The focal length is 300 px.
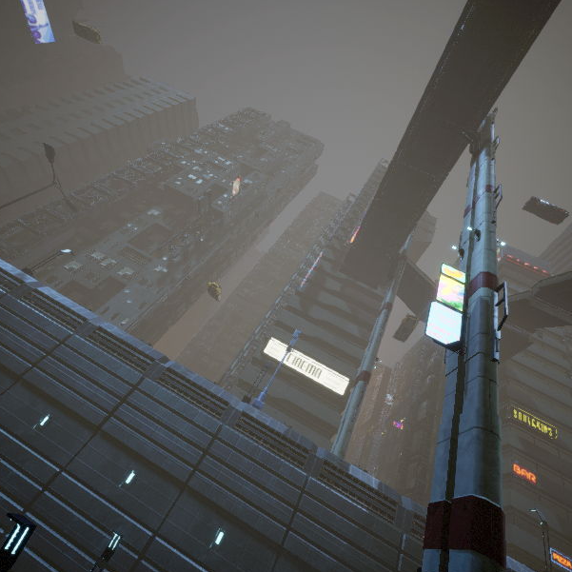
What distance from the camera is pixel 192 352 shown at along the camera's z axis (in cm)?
6310

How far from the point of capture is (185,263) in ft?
149

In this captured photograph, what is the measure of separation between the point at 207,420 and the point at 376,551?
1178 centimetres

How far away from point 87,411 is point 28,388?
3.95 m

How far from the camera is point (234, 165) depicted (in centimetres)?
6014

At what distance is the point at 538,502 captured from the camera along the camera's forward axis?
29.0 meters

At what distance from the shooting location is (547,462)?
31.4 meters

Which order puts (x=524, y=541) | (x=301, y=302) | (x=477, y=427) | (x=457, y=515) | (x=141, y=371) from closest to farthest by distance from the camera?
1. (x=457, y=515)
2. (x=477, y=427)
3. (x=141, y=371)
4. (x=524, y=541)
5. (x=301, y=302)

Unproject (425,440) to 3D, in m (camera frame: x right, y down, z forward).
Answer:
(15.55, 17.11, 33.51)

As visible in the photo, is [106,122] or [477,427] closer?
[477,427]

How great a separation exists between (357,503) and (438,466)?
11.5m

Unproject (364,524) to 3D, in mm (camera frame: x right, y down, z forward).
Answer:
(4448, 13417, 16986)

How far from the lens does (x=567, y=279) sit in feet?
86.5

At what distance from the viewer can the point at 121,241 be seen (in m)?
45.8

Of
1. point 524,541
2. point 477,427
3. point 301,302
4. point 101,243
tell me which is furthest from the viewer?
point 101,243

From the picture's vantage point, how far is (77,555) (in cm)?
1422

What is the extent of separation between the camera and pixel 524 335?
117ft

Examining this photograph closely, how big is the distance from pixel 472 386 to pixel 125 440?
1793 cm

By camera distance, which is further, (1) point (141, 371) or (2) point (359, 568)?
(1) point (141, 371)

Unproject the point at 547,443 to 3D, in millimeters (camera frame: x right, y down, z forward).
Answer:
(28941, 17347, 33157)

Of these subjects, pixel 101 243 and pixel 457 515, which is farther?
pixel 101 243

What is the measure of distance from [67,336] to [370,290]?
37039mm

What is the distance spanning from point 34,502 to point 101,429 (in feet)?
12.7
